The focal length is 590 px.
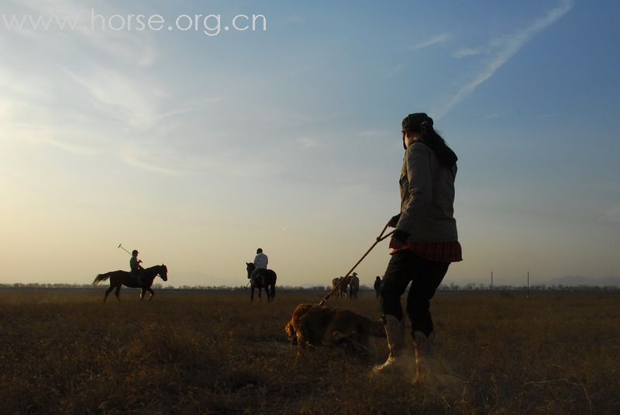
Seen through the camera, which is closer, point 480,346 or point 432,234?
point 432,234

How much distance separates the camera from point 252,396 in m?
4.49

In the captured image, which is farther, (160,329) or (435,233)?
(160,329)

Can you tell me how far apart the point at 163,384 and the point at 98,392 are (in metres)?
0.49

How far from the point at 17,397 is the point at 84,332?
383cm

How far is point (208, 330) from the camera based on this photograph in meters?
8.34

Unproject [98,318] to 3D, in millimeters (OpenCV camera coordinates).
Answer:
(-3743, 1957, 10461)

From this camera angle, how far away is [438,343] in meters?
7.60

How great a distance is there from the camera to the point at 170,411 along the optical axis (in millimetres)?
4199

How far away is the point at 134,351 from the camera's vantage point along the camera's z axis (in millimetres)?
5508

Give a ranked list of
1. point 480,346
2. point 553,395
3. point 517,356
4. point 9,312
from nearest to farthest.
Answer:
point 553,395, point 517,356, point 480,346, point 9,312

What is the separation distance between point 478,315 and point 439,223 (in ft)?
40.6

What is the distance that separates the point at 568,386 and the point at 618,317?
589 inches

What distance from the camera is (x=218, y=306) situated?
1648cm

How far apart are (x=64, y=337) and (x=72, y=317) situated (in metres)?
3.36

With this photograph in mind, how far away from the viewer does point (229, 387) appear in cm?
478

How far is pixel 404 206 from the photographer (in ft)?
15.9

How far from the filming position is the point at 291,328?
21.5 ft

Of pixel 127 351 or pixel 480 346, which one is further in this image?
pixel 480 346

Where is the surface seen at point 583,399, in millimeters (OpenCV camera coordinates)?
(1991, 1400, 4316)

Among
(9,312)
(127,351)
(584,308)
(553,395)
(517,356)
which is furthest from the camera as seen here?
(584,308)

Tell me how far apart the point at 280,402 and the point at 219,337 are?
3058 mm

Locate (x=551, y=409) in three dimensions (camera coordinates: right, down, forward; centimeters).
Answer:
(157, 132, 386)
